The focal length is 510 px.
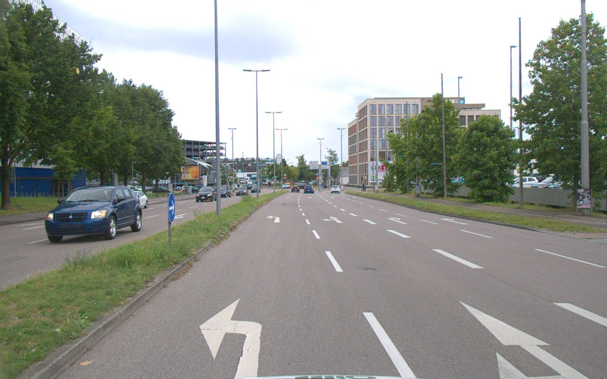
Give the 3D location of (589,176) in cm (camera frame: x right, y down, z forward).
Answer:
(1514, -53, 2753)

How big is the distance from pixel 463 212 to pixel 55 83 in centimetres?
2850

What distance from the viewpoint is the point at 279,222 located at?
2176 centimetres

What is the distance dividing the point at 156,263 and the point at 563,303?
6260 mm

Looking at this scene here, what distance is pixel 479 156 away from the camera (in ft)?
129

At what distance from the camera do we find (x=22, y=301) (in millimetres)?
6030

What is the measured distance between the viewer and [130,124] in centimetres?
6991

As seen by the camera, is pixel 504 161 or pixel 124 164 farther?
pixel 124 164

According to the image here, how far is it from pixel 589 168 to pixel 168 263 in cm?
2567

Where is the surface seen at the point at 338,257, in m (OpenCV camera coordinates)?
(0.66, 1.48, 11.12)

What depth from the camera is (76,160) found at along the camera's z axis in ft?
183

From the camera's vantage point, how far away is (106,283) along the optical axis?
6960mm

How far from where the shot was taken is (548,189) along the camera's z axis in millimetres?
41532

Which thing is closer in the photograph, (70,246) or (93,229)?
(70,246)

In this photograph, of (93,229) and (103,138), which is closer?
(93,229)

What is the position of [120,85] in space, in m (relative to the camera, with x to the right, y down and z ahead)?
(-27.08, -13.87, 73.53)

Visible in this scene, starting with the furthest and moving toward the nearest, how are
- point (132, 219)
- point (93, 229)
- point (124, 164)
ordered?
1. point (124, 164)
2. point (132, 219)
3. point (93, 229)

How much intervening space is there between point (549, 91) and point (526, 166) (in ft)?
12.9

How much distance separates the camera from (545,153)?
2769 cm

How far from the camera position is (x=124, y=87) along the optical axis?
234 ft

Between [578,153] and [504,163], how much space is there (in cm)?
1346

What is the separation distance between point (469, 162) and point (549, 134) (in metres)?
13.4

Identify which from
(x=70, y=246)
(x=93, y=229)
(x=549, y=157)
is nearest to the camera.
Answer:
(x=70, y=246)
